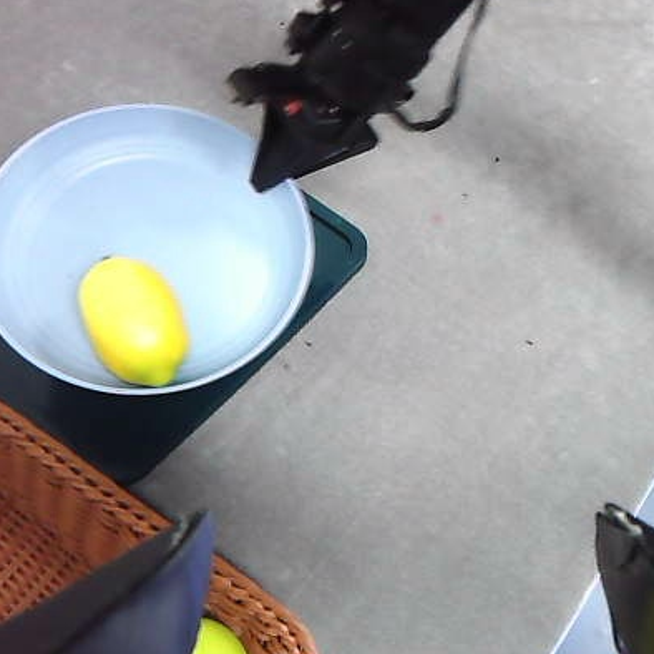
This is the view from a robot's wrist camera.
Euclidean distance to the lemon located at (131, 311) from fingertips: 0.388 metres
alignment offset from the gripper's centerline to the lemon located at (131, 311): 0.170 metres to the left / 0.052 metres down
